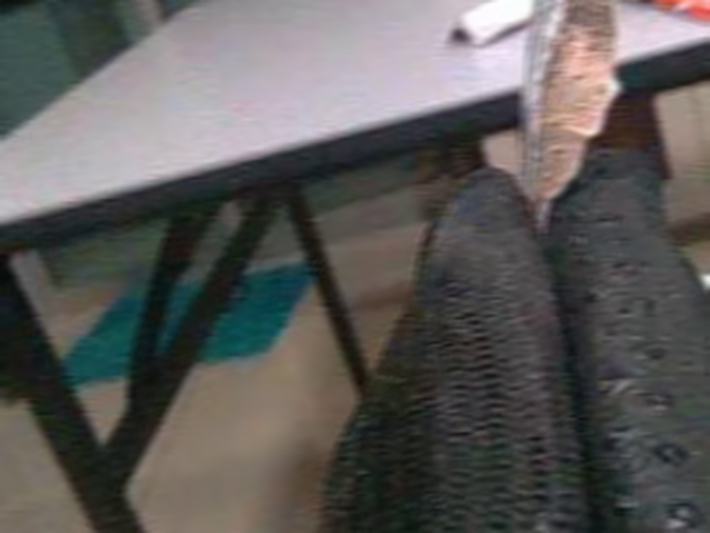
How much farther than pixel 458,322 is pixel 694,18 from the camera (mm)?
Roughly 468 millimetres
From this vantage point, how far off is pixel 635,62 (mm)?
Roughly 512 millimetres
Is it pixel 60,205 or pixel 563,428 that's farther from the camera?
Pixel 60,205
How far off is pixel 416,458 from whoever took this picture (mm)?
Roughly 63 millimetres
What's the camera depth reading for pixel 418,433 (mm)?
Roughly 64 millimetres
